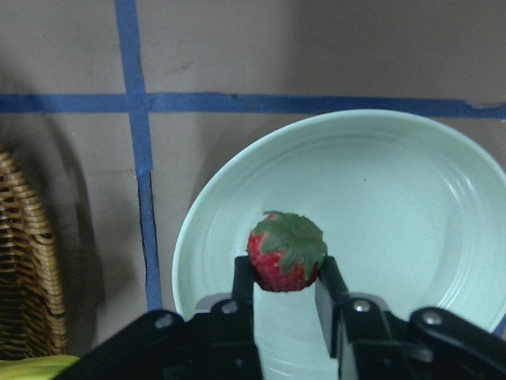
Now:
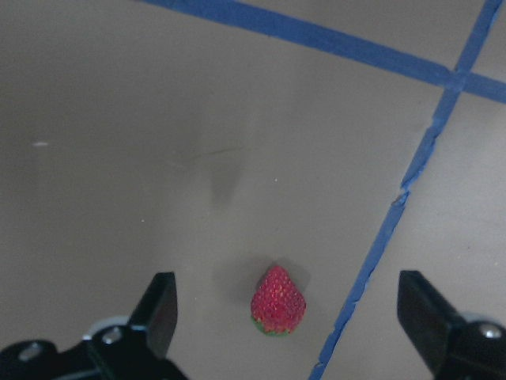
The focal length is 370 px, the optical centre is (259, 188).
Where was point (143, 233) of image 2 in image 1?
out of view
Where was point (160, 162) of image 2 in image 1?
out of view
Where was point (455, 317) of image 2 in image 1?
on the gripper
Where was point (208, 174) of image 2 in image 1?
out of view
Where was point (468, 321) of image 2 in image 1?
on the gripper
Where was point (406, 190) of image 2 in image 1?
out of view
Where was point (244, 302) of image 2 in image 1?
out of view
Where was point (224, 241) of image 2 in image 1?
out of view
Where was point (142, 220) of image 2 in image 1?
out of view
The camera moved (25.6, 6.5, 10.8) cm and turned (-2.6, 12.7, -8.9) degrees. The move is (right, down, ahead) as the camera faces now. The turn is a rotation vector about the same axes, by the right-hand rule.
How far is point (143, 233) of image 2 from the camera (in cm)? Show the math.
Same point in image 1: out of view, so can't triangulate
Estimated depth ≈ 19.5 cm
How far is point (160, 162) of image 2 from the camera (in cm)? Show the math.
Same point in image 1: out of view, so can't triangulate
Estimated depth ≈ 17.9 cm
